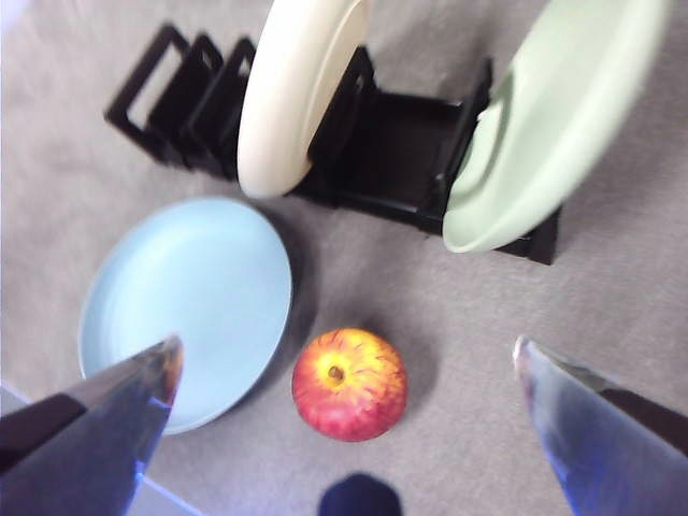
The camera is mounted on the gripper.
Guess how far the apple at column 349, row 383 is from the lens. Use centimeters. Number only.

29

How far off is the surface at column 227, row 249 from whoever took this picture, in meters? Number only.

0.43

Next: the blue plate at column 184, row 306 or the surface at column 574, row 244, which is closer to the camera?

surface at column 574, row 244

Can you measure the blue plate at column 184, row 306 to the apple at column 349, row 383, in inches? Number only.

8

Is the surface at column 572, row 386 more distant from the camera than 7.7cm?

yep

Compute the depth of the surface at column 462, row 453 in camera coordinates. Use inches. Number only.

12

